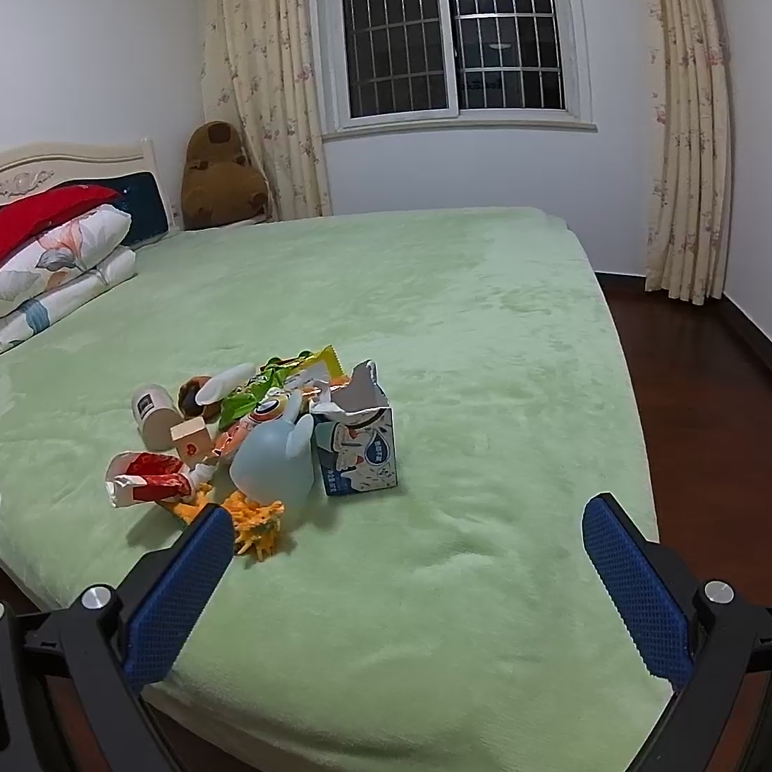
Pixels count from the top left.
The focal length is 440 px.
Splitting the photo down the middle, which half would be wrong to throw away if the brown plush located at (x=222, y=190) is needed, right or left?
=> left
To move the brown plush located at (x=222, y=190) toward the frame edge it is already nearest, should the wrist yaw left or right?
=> right
